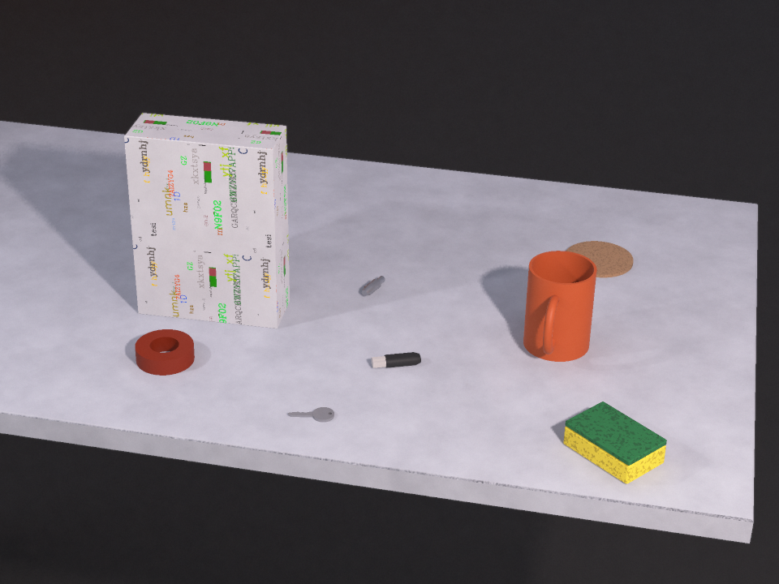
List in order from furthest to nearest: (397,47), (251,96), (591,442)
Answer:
(397,47)
(251,96)
(591,442)

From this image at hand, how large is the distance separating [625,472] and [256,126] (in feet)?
1.808

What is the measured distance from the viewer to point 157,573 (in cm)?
257.2

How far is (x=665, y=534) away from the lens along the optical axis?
2.679 meters

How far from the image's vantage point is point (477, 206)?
6.596 ft

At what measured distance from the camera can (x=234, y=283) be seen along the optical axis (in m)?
1.721

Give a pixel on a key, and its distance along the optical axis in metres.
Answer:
[316,414], 1.595 metres

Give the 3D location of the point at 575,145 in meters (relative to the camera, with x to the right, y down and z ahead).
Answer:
(0.495, -0.389, 4.041)

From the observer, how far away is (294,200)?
2.016 meters

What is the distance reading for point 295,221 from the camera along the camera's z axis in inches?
77.38

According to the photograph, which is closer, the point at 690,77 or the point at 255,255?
the point at 255,255

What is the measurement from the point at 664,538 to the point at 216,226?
4.247ft

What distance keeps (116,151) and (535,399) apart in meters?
0.802

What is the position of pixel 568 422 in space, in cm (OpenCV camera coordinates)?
(18.2, 13.3, 154.5)

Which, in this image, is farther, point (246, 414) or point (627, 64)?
point (627, 64)

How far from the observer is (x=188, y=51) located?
4.559 m

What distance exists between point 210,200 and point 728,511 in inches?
25.29

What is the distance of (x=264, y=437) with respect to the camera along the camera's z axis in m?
1.564
